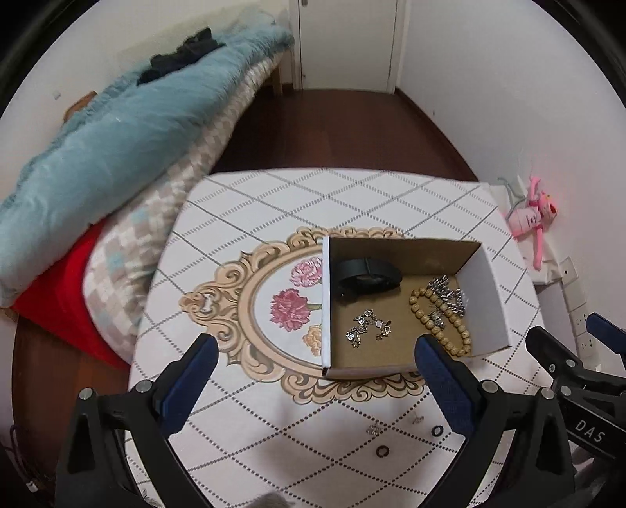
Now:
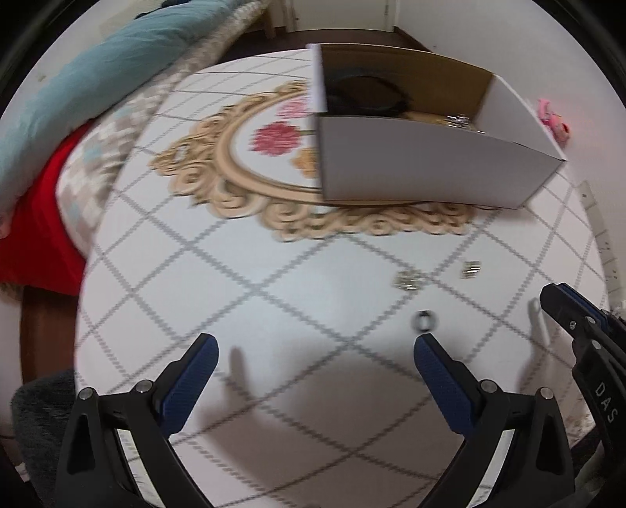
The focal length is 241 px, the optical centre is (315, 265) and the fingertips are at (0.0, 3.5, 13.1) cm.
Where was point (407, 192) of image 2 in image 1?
[382, 371]
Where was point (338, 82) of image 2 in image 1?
[343, 279]
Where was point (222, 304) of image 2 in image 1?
[258, 439]
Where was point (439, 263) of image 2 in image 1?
[399, 416]
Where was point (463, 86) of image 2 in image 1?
[451, 257]
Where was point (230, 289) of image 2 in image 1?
[263, 429]
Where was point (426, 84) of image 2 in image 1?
[418, 259]
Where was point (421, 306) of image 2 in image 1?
[382, 442]
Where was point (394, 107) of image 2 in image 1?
[387, 284]
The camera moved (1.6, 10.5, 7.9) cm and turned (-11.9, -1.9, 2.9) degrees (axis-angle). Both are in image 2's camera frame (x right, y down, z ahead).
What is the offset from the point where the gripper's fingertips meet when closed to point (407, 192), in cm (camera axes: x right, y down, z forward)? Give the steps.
Match in image 1: (382, 371)
Lens distortion: too large to triangulate
Estimated depth ≈ 14.6 cm
Right of the camera ≈ 6.1 cm
Down from the camera ≈ -4.9 cm
Offset = (right, down, depth) - fingertips = (6.1, -4.9, 14.6) - (0.0, 3.5, 13.1) = (6.1, -8.4, 1.5) cm
Between the fingers? no
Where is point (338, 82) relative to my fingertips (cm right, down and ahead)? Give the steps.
Match in image 1: (343, 279)
Lens distortion: too large to triangulate
Estimated depth ≈ 14.6 cm
Right of the camera ≈ 1.8 cm
Down from the camera ≈ -14.2 cm
Offset = (right, down, depth) - fingertips = (1.8, -14.2, 14.6) - (0.0, 3.5, 13.1) = (1.8, -17.7, 1.5) cm
Between the fingers? no
